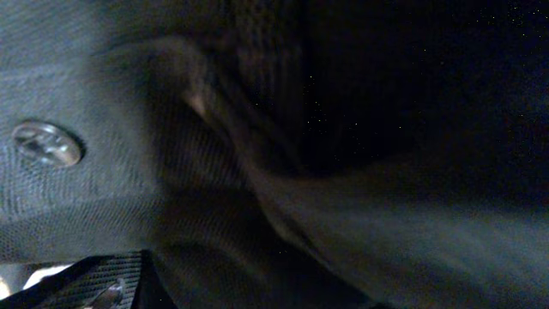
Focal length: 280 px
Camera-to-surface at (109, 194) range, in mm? Roughly 75 millimetres
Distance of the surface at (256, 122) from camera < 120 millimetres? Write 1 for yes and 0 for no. 1
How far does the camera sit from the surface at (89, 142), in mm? Roughly 74 millimetres
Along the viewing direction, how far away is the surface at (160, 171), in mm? Roughly 73 millimetres
